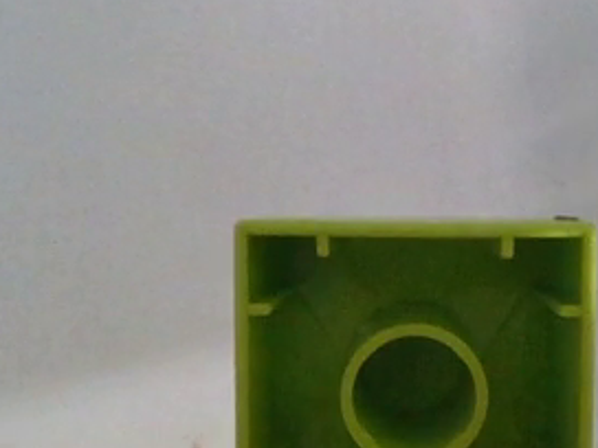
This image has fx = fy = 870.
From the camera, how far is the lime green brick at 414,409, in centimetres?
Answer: The depth is 9.1 cm.
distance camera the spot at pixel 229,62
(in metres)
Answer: It's about 0.169 m away.
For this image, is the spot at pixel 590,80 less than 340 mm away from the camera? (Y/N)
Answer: Y.
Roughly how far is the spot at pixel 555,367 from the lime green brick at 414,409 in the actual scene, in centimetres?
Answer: Roughly 1.6 cm.
